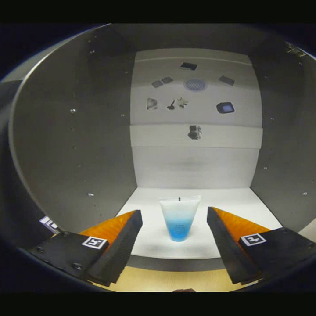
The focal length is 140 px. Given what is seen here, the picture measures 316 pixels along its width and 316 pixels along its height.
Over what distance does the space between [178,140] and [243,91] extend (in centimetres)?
25.4

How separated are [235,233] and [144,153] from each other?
1.189 ft

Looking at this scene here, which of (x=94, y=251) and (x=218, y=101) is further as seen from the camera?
(x=218, y=101)

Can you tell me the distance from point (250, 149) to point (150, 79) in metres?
0.372

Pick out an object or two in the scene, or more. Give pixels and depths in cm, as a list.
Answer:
- bare cabinet (74, 132): 20.3 cm
- single tube (179, 217): 18.1 cm

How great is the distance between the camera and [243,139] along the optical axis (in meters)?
0.348

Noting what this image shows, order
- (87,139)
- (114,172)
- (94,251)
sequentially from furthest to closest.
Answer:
(114,172)
(87,139)
(94,251)

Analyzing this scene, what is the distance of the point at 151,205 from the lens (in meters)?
0.358

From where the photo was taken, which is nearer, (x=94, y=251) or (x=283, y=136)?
(x=94, y=251)

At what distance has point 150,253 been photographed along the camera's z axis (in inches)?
7.93

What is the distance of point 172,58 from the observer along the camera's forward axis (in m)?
0.328

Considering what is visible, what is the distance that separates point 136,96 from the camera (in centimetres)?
38.3

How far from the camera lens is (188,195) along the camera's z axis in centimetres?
39.2

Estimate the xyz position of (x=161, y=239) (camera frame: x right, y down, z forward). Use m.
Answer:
(0.002, 0.184, 0.243)

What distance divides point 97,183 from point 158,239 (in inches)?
6.89

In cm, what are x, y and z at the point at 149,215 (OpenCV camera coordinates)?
(-2.3, 15.7, 31.8)

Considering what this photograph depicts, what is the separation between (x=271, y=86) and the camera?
0.739 ft

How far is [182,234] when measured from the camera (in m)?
0.204
